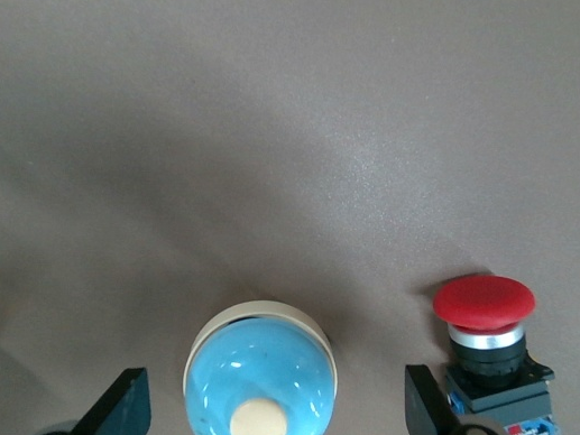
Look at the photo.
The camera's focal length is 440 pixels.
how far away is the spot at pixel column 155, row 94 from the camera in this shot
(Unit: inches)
6.8 inches

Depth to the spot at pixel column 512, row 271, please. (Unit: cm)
18.8 centimetres

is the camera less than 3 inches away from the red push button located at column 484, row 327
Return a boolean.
False

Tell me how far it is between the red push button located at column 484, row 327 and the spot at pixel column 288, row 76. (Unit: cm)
12.2 centimetres

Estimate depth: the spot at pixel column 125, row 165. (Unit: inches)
6.9 inches

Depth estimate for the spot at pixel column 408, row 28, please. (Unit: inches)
6.8 inches

